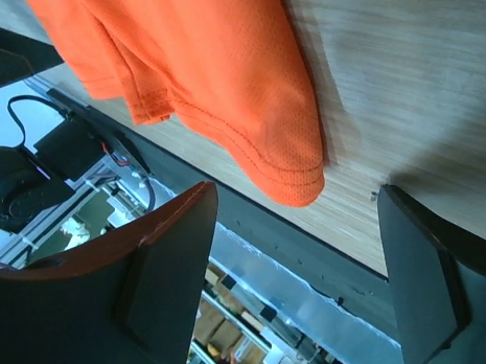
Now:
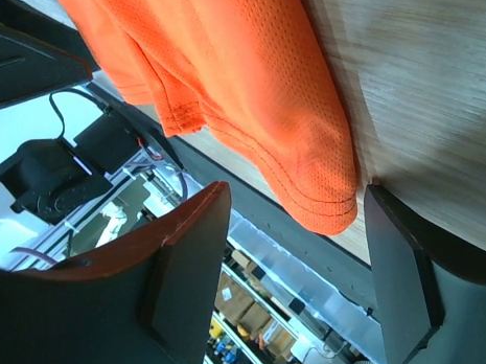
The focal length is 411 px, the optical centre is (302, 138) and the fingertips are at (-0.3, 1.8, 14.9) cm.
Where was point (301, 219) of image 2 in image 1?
[270, 191]
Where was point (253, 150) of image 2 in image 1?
[222, 132]
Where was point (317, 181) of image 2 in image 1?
[285, 149]
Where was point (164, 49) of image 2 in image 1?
[132, 32]
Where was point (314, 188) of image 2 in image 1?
[282, 158]
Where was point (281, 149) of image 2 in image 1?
[250, 124]
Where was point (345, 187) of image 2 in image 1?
[312, 155]
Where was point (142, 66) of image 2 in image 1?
[109, 52]
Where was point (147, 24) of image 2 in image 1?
[115, 7]
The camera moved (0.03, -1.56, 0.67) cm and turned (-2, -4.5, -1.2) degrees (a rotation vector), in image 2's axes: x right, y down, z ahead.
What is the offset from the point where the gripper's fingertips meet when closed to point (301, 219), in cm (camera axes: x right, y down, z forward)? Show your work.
Same point in image 1: (270, 191)
Lens distortion: small
Without the rotation = (270, 191) rotated by (2, 4.5, 1.2) degrees = (301, 176)
Disparity in y = 176 − 219 = -43 px
Pixels from centre = 176 − 138 = 38 px
Depth = (focal length × move down − pixels from centre × move ahead) / disparity = (411 × (-1.56) − 38 × 0.67) / (-43) = (-641.16 − 25.46) / (-43) = -666.62 / (-43) = 15.5 cm
Right of the camera = (x − centre x) × depth / focal length = (301 − 302) × 15.5 / 411 = 0.0 cm
Down from the camera = (y − centre y) × depth / focal length = (219 − 138) × 15.5 / 411 = 3.1 cm
From the fingertips = (right, down, depth) − fingertips = (0.0, 3.1, 15.5) − (-0.3, 1.8, 14.9) = (0.3, 1.3, 0.6) cm
If I closed now, would that point be between the fingertips? maybe
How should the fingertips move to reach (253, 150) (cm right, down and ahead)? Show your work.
Same point in image 1: (222, 132)
Lens distortion: small
Without the rotation = (222, 132) rotated by (2, 4.5, 1.2) degrees = (255, 116)
Disparity in y = 116 − 150 = -34 px
Pixels from centre = 116 − 138 = -22 px
Depth = (focal length × move down − pixels from centre × move ahead) / disparity = (411 × (-1.56) − (-22) × 0.67) / (-34) = (-641.16 − (-14.74)) / (-34) = -626.42 / (-34) = 18.4 cm
Right of the camera = (x − centre x) × depth / focal length = (253 − 302) × 18.4 / 411 = -2.2 cm
Down from the camera = (y − centre y) × depth / focal length = (150 − 138) × 18.4 / 411 = 0.5 cm
From the fingertips = (right, down, depth) − fingertips = (-2.2, 0.5, 18.4) − (-0.3, 1.8, 14.9) = (-1.9, -1.3, 3.5) cm
If I closed now, would that point be between the fingertips? no
